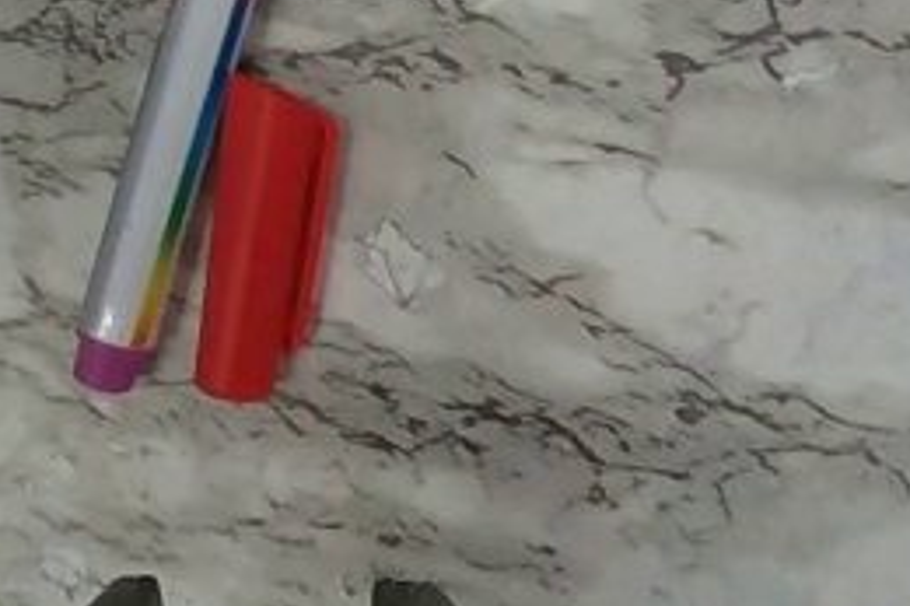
Input: Which direction would be a mistaken instruction for sliding from the purple cap at (103, 366) over to the red pen cap at (274, 148) in this image, left or right?
Output: left
Input: Does the purple cap at (103, 366) appear somewhere other than left of the photo's centre?
Output: no
Input: To slip past the red pen cap at (274, 148) without contact, should the gripper travel along the right or left part of the frame?
Output: right
